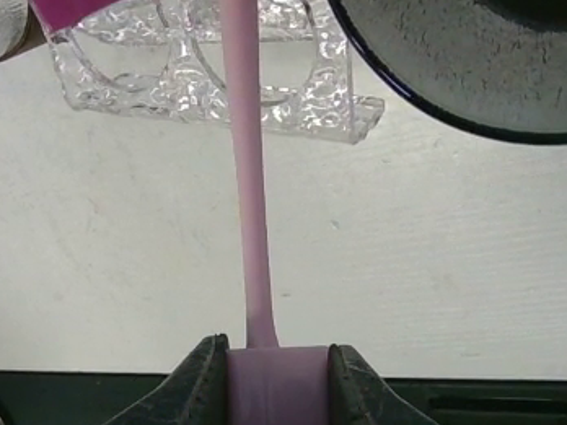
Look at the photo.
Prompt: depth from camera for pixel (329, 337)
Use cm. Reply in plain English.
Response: In camera coordinates, pixel (329, 337) has a depth of 33.6 centimetres.

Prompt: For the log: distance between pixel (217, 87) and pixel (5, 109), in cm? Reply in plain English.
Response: The vector from pixel (217, 87) to pixel (5, 109) has a length of 22.1 centimetres.

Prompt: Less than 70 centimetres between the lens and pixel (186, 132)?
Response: yes

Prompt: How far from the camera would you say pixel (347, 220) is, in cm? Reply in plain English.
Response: Relative to the camera, pixel (347, 220) sits at a depth of 29.2 centimetres.

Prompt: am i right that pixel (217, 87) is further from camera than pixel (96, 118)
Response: no

